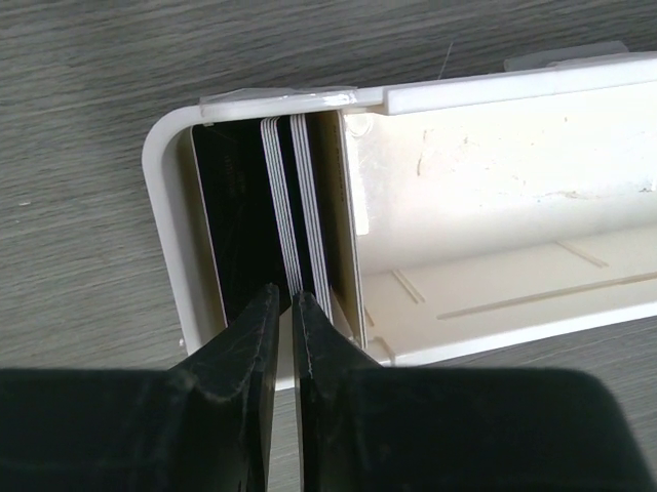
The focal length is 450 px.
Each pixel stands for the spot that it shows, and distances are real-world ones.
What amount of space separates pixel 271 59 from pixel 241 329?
11.8 cm

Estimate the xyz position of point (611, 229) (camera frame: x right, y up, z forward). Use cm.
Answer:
(14.5, 0.9, 23.9)

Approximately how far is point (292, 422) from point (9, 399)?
23.0 centimetres

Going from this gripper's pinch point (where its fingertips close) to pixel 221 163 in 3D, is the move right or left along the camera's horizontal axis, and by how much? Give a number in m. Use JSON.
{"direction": "left", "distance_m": 0.019}

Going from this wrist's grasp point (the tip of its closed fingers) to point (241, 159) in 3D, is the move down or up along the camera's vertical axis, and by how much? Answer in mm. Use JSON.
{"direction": "up", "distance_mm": 45}

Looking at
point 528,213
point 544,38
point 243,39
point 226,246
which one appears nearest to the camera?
point 226,246

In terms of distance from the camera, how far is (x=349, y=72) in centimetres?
18.3

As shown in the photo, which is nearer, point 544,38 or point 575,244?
point 544,38

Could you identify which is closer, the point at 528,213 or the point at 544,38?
the point at 544,38

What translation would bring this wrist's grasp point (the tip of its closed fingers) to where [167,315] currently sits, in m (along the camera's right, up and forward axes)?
(-0.060, -0.015, 0.054)

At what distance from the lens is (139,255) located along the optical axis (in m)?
0.189

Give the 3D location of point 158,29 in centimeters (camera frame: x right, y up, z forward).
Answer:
(-6.4, 8.1, 16.1)

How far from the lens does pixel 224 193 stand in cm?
14.1

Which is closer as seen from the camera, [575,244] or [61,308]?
[61,308]

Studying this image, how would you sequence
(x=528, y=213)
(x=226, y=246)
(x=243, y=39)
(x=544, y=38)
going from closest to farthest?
(x=226, y=246) < (x=243, y=39) < (x=544, y=38) < (x=528, y=213)

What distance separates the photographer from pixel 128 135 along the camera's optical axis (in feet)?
0.561

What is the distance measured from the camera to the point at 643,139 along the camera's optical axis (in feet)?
0.734

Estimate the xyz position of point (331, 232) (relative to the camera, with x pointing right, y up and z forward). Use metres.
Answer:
(0.000, 0.005, 0.158)

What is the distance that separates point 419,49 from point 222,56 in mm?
81

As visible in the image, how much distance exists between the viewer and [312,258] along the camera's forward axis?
15.2 cm

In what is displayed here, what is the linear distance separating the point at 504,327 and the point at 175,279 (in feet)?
0.403

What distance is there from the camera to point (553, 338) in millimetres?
265

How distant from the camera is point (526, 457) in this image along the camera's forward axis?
3.2 cm

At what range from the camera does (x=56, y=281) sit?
184 millimetres

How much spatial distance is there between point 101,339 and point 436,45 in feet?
0.650

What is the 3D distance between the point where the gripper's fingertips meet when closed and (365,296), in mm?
59

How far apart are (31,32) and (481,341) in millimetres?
200
